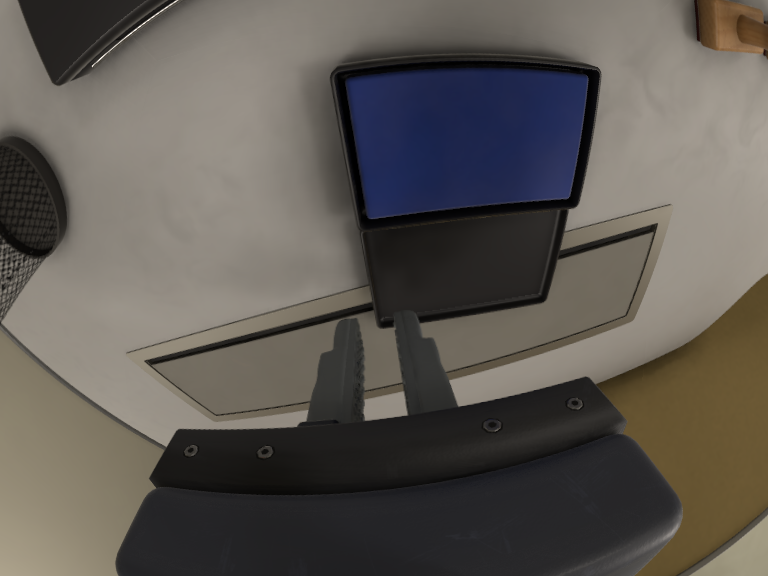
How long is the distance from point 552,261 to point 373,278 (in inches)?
4.15

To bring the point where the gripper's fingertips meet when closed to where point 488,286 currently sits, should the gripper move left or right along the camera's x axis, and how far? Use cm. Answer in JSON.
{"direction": "right", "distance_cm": 6.5}

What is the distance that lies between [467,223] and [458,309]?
0.198 ft

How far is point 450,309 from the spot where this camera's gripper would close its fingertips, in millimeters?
60

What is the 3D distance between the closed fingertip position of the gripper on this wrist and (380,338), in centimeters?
6.4

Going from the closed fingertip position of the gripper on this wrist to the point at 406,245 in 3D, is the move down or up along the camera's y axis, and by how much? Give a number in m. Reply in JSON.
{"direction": "up", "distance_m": 0.043}

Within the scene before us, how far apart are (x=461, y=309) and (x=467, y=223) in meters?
0.060

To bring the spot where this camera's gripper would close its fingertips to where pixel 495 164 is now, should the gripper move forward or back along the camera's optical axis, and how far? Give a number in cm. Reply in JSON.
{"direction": "back", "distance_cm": 3.2}

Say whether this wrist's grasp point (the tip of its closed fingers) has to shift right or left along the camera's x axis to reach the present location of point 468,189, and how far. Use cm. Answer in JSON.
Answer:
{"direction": "right", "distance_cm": 3.9}

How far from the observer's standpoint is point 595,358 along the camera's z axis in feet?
0.957

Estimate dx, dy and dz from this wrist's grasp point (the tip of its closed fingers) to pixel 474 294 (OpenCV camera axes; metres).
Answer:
(0.057, -0.018, 0.034)

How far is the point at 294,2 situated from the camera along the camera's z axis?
0.291ft

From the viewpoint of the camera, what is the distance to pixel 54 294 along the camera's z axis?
166 millimetres

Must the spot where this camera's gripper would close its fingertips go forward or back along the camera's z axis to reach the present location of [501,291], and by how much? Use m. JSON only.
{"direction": "forward", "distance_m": 0.034}

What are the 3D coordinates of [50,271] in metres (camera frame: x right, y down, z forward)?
(-0.233, -0.012, 0.152)

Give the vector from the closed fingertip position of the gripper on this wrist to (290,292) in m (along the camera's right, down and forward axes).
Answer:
(-0.051, -0.019, 0.027)

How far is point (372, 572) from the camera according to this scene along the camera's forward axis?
1.50 inches

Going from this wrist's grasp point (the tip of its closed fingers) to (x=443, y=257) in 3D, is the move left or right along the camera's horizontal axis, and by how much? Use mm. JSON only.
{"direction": "right", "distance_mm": 34}

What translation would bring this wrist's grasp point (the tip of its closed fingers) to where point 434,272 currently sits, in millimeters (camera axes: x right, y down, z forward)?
(30, -30, 20)

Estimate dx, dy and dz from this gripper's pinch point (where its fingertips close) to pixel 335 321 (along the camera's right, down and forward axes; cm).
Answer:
(-2.8, -0.1, 4.6)
